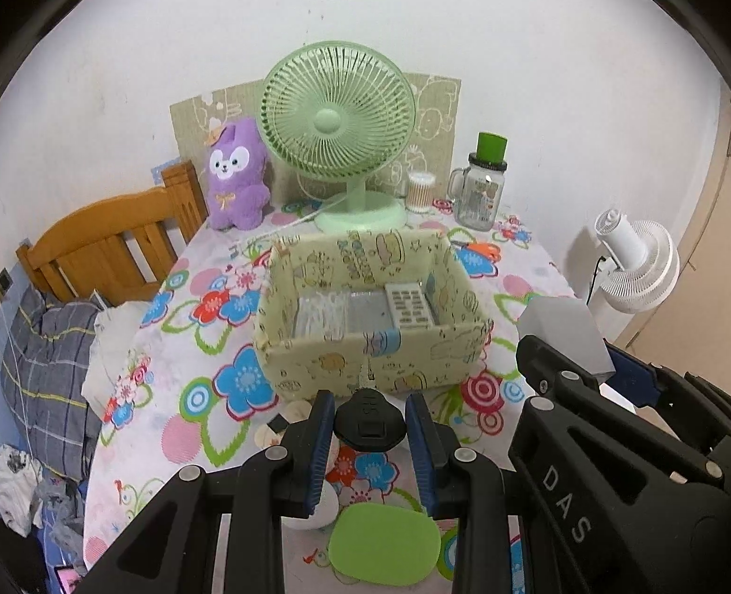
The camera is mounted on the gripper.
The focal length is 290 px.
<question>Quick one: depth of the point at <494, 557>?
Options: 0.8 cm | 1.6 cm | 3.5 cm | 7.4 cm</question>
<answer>3.5 cm</answer>
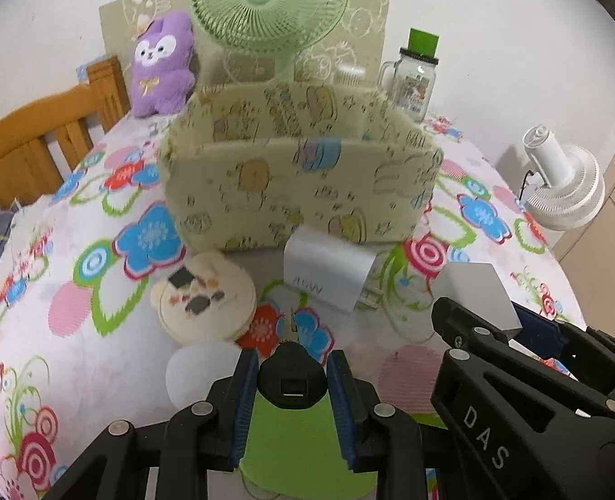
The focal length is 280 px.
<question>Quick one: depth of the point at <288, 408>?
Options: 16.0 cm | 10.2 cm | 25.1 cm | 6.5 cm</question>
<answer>10.2 cm</answer>
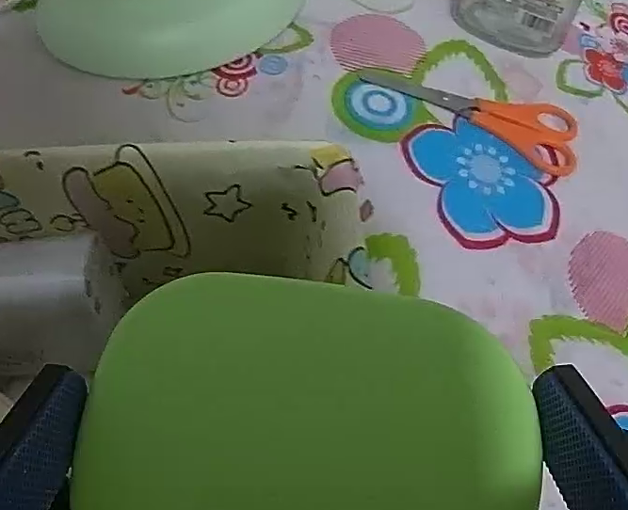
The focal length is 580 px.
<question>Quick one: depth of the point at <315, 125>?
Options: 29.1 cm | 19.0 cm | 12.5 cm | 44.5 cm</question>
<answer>29.1 cm</answer>
